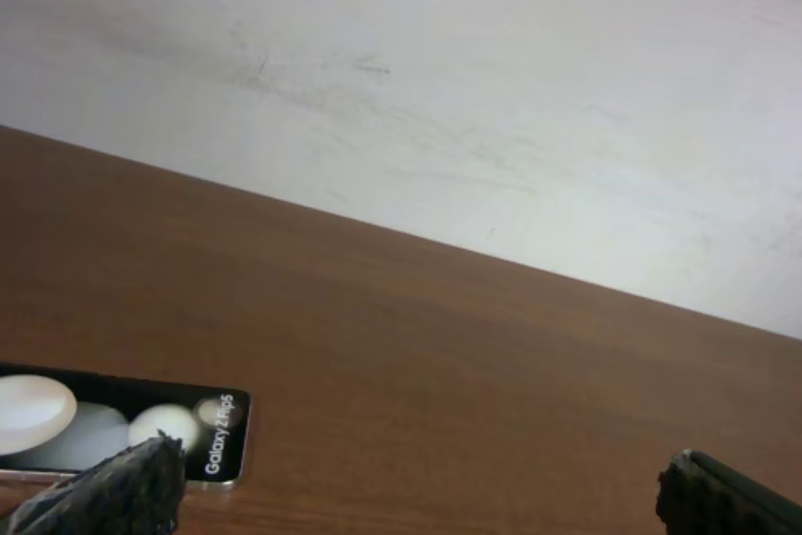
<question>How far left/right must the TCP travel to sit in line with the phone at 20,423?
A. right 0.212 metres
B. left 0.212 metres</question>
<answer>B. left 0.212 metres</answer>
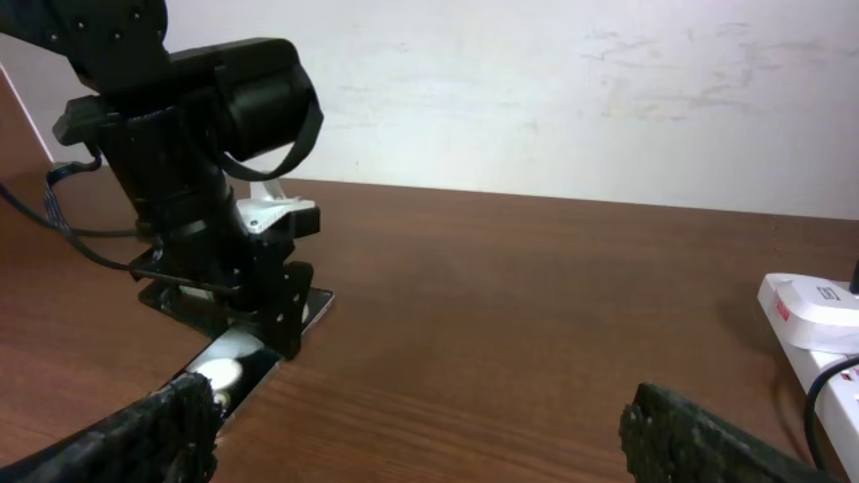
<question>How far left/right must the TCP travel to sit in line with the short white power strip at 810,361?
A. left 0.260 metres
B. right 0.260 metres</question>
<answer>B. right 0.260 metres</answer>
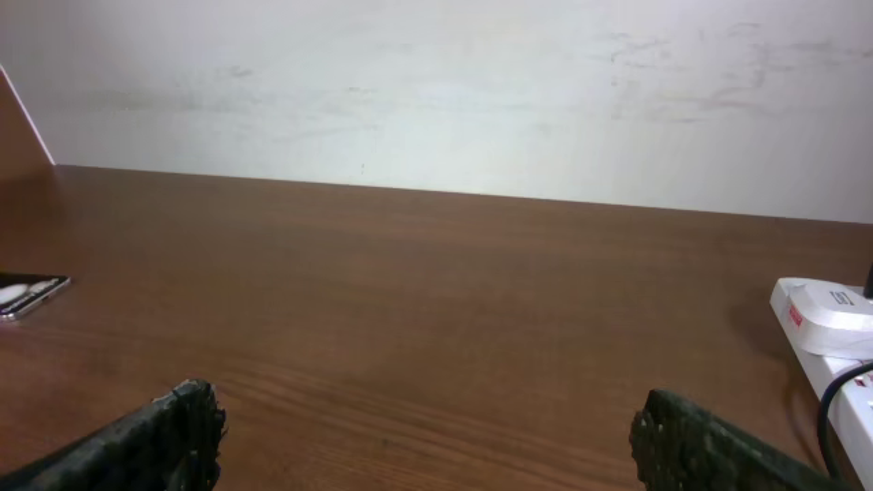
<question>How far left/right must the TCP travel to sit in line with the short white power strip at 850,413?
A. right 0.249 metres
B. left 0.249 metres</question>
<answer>A. right 0.249 metres</answer>
